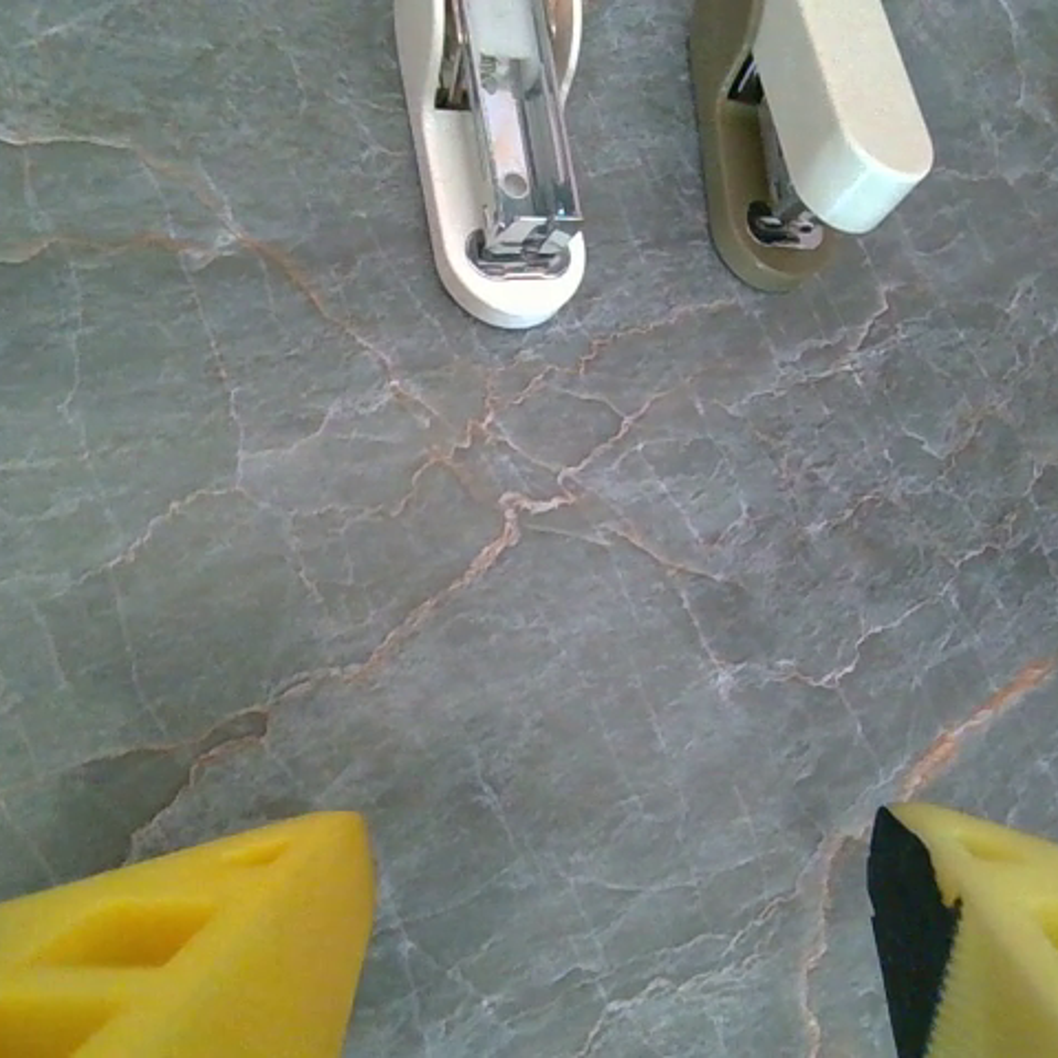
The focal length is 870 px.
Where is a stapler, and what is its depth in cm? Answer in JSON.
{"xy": [812, 133], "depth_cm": 15.7}
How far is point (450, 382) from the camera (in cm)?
15.7
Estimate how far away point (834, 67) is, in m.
0.155
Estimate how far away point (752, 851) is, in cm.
16.8
